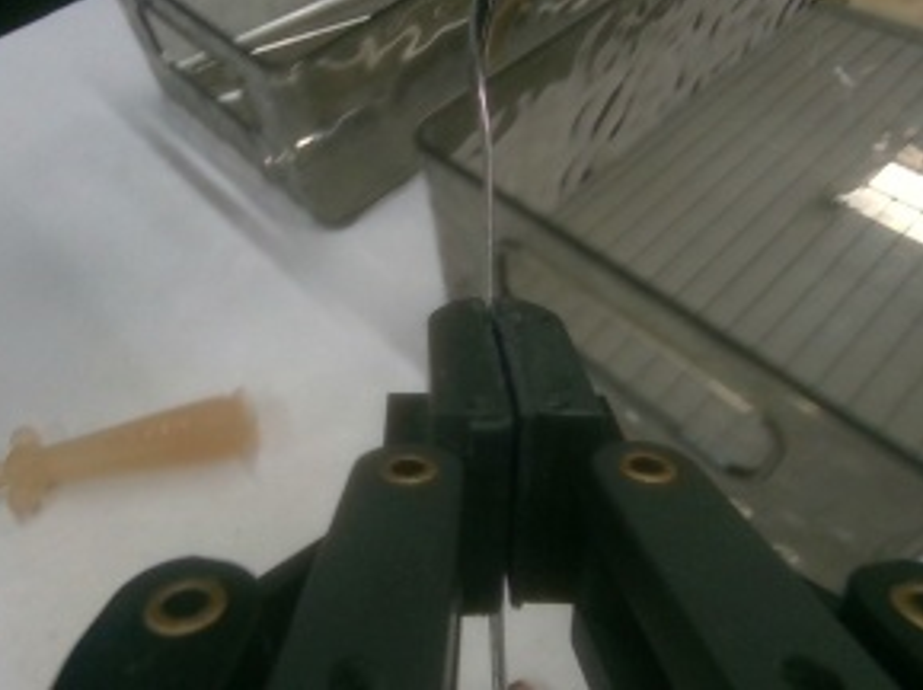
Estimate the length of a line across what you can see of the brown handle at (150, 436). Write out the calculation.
Actual span ≈ 8.0 cm
Endpoints: (5, 477), (248, 409)
Apparent span = sqrt((248 - 5)^2 + (477 - 409)^2) = 252 px
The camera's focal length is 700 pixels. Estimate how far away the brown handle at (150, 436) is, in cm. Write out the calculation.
Distance from the camera = focal length * actual span / apparent span = 700 * 8.0 / 252 = 22.2 cm
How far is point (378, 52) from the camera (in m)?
0.238
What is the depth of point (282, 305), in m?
0.258
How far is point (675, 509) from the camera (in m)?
0.063
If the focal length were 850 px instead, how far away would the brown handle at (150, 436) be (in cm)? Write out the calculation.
Distance from the camera = focal length * actual span / apparent span = 850 * 8.0 / 252 = 27.0 cm
